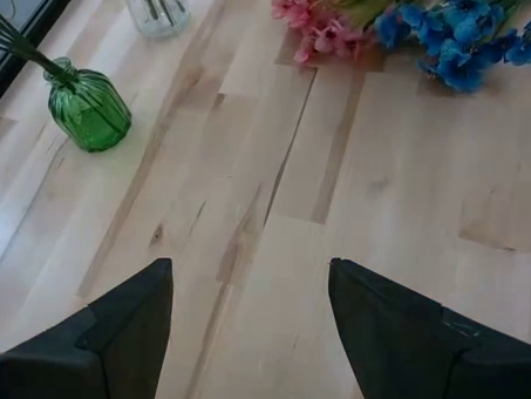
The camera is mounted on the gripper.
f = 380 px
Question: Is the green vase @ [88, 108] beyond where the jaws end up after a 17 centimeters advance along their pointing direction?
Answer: Yes.

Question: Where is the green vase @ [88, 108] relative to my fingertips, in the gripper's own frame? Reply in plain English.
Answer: In the end effector's own frame, reaching the green vase @ [88, 108] takes a move of 5 inches left, 1 inch up and 10 inches forward.

